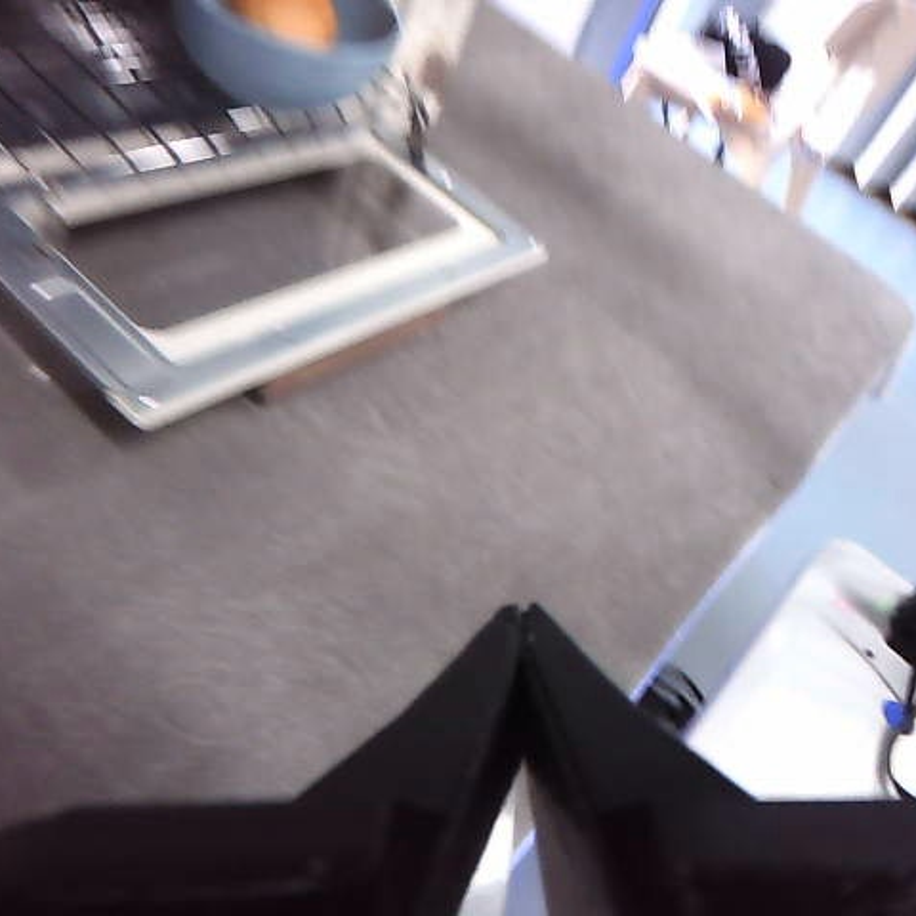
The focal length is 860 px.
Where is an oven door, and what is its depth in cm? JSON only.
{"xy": [277, 353], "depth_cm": 40.0}
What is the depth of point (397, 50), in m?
0.559
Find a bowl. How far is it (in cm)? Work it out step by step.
Position in the image: (277, 67)
Opposite edges: (187, 55), (390, 55)
Size in the image = 390 − 187 = 203 px
Actual size ≈ 11.6 cm
Distance = focal length × actual size / size in the image = 860 × 11.6 / 203 = 49.1 cm
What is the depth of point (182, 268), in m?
0.475
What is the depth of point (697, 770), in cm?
8.3
